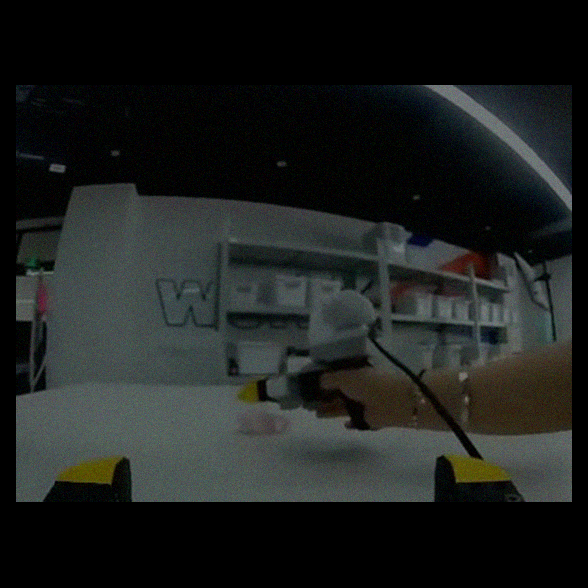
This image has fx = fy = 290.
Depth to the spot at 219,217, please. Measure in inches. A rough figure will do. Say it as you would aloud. One hundred twenty inches.
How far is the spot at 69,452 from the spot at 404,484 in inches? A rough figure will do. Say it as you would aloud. Fourteen inches.
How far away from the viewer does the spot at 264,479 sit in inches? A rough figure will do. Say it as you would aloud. Nine inches.
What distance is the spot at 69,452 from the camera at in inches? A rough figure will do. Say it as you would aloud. Nine inches.
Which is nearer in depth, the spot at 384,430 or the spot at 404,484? The spot at 404,484.
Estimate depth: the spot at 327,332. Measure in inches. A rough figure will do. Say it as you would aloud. Twelve inches.
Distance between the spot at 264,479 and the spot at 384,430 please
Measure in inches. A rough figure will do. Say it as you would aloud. Ten inches.
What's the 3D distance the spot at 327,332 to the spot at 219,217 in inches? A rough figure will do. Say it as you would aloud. One hundred seventeen inches.
